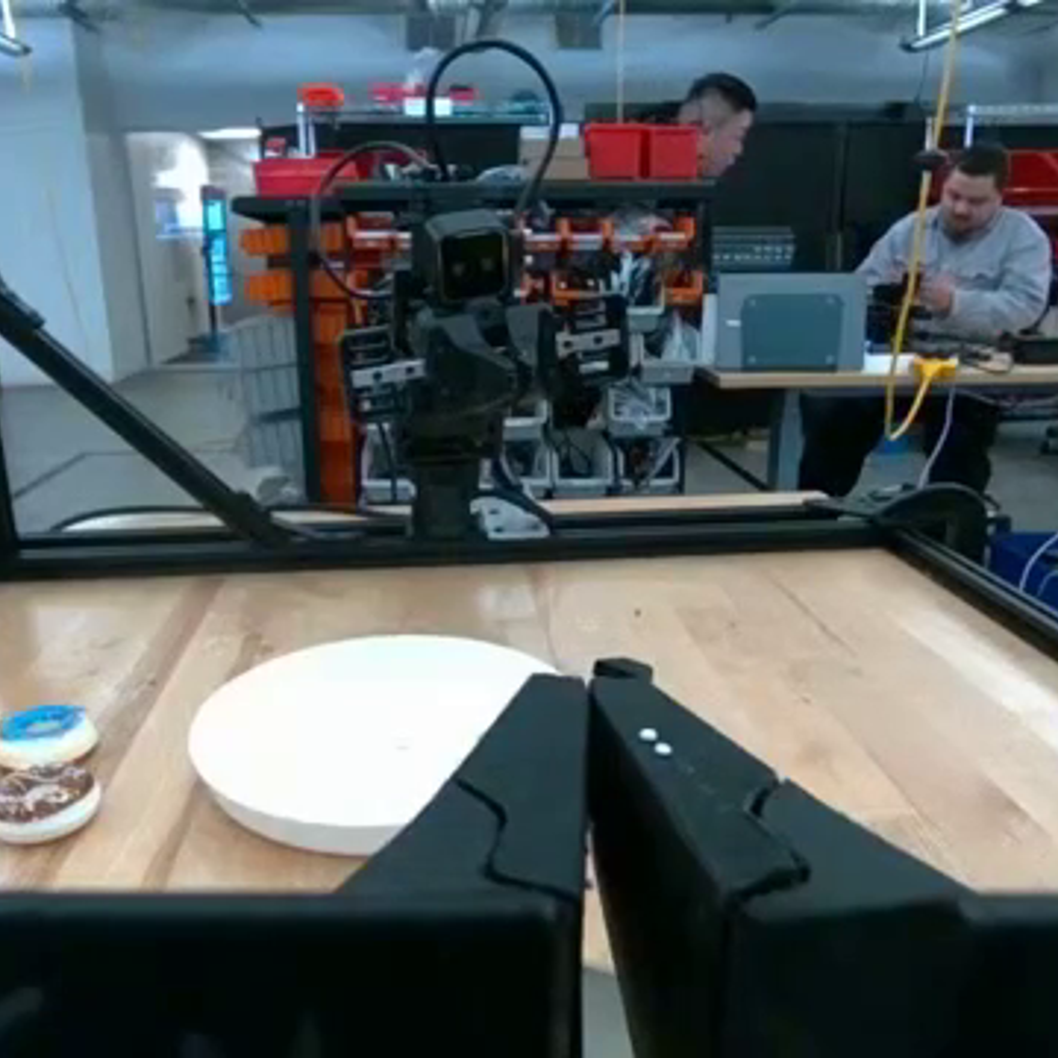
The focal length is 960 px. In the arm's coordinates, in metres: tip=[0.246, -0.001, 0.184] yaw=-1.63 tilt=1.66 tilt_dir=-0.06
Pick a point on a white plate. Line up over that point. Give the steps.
White plate: at (339, 733)
Going straight down, the gripper lands: below the image
Offset right in the image: about -0.094 m
Offset up in the image: about 0.341 m
Image right, in the arm's axes = (cos(yaw), sin(yaw)) = (cos(-1.63), sin(-1.63)) = (-0.059, -0.998)
Image up, in the arm's axes = (-sin(yaw), cos(yaw)) = (0.998, -0.059)
Move = offset right * image right + offset up * image up = -0.094 * (-0.059, -0.998) + 0.341 * (0.998, -0.059) = (0.346, 0.074) m
Target = tip + move = (0.246, -0.001) + (0.346, 0.074) = (0.592, 0.073) m
Length of the move = sqrt(0.346^2 + 0.074^2) = 0.354 m
Already lined up (within 0.02 m)? 0.354 >= 0.02, so no
